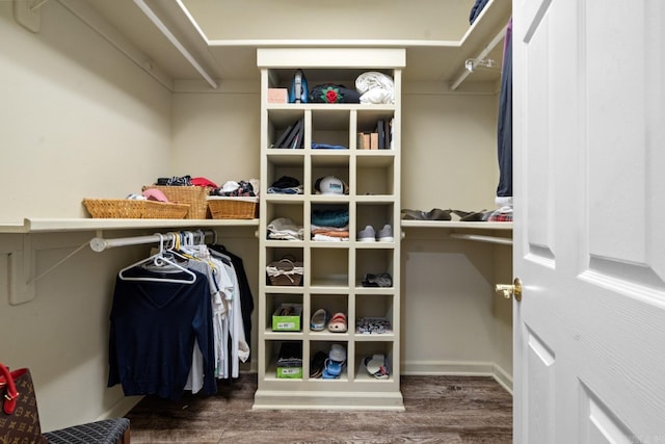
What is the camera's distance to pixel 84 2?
4.49 ft

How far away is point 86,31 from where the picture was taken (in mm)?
1394

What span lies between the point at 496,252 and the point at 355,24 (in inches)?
75.3

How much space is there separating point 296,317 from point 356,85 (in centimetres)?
145

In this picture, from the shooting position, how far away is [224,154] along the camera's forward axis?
2.22m

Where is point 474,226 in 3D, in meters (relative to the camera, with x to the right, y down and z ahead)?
(0.75, 0.02, 1.59)

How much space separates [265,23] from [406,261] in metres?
1.99

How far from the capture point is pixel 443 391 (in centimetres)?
195

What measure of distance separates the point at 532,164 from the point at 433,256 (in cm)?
149

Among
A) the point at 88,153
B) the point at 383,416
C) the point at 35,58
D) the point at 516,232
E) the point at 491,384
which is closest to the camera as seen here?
the point at 516,232

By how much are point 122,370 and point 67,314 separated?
376 mm

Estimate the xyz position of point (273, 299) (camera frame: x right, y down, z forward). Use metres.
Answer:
(-0.41, 0.54, 2.11)

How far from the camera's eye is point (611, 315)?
48 centimetres

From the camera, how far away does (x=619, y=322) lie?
463 mm

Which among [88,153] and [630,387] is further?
[88,153]

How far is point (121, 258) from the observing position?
166 centimetres

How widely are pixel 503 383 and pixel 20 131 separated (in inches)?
112

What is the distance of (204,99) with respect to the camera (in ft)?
7.25

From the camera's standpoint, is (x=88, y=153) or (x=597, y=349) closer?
(x=597, y=349)

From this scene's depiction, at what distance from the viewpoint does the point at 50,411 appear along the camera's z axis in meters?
1.25

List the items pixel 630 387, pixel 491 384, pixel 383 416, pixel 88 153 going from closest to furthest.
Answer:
pixel 630 387 < pixel 88 153 < pixel 383 416 < pixel 491 384

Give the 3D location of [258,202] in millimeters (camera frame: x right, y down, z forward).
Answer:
(-462, -123, 1876)

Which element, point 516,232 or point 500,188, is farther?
point 500,188
